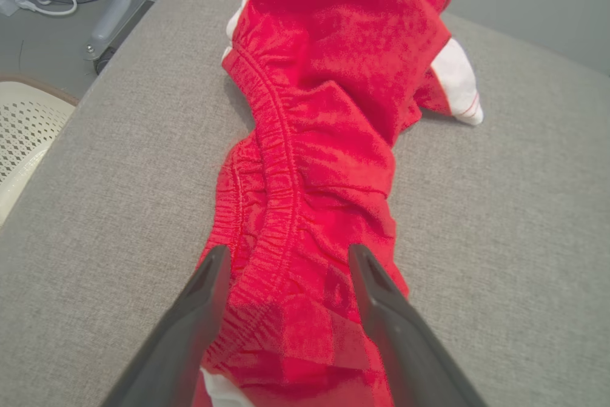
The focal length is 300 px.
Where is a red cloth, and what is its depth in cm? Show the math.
Location: (327, 61)
Endpoints: (216, 199), (394, 222)
Apparent size = √((394 - 216)² + (222 - 199)²) = 179 px
True size ≈ 9.1 cm
Distance = focal length × true size / apparent size = 300 × 9.1 / 179 = 15.3 cm
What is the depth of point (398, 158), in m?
0.191
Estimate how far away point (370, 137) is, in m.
0.137
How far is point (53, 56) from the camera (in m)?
0.665
